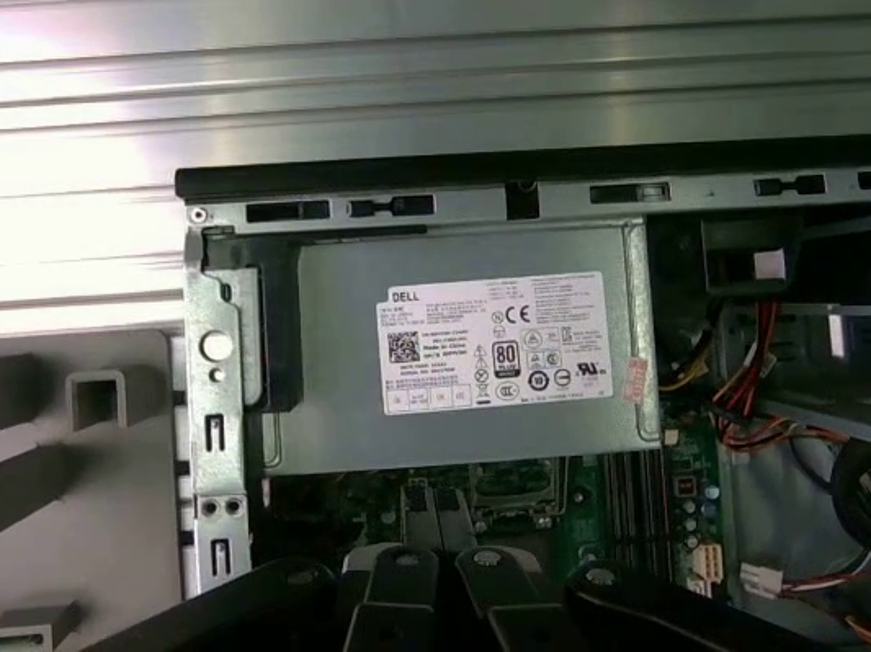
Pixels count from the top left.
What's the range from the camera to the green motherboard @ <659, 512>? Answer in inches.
about 13.8 in
